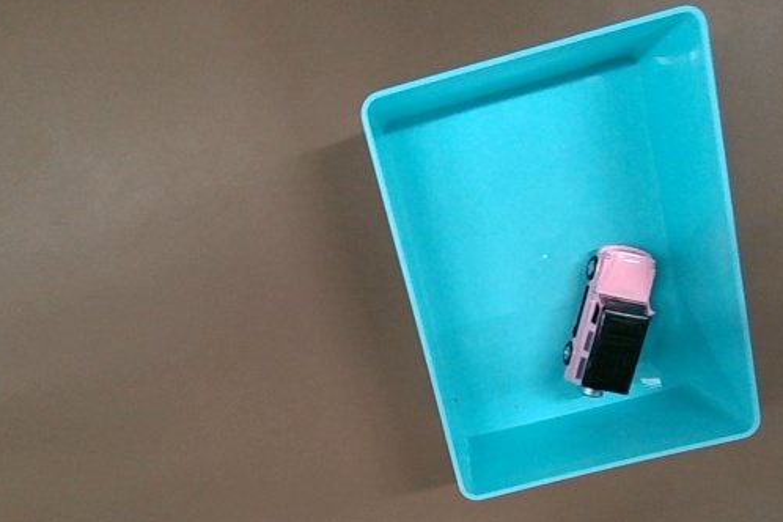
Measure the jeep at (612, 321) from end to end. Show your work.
Actual size ~ 12.4 cm
Edges: (593, 393), (633, 249)
Size in the image = sqrt((633 - 593)**2 + (393 - 249)**2) = 149 px
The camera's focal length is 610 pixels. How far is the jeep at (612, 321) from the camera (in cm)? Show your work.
Distance = focal length * actual size / size in the image = 610 * 12.4 / 149 = 50.8 cm
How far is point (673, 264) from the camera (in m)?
0.525
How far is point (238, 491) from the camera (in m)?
0.587
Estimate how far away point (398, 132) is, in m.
0.510
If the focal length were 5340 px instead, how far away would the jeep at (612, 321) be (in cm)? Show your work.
Distance = focal length * actual size / size in the image = 5340 * 12.4 / 149 = 444.4 cm
